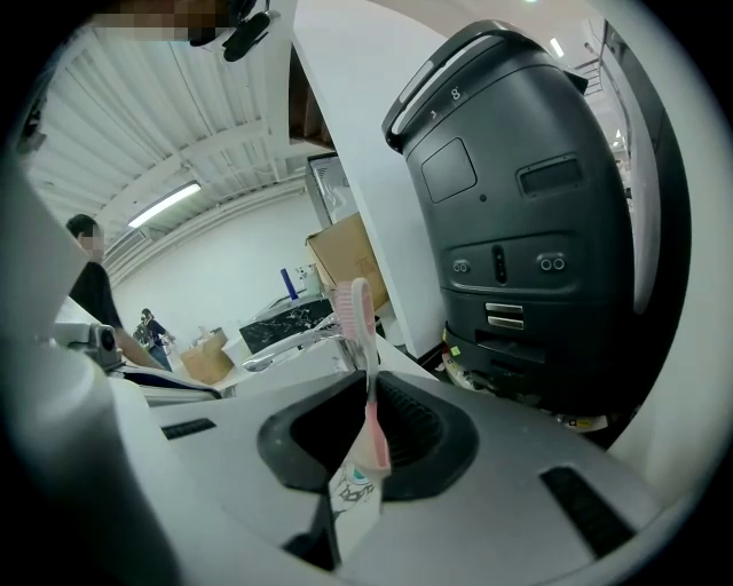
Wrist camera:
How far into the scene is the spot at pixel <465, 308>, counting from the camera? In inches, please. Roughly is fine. 19
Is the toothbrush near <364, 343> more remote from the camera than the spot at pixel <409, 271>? Nope
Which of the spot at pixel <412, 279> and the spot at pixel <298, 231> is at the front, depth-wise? spot at pixel <412, 279>
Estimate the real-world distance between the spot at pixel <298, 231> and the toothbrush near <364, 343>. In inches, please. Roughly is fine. 135
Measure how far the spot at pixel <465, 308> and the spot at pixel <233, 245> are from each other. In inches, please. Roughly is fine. 145
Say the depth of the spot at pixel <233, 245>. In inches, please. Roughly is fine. 105
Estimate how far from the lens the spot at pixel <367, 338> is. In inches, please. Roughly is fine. 4
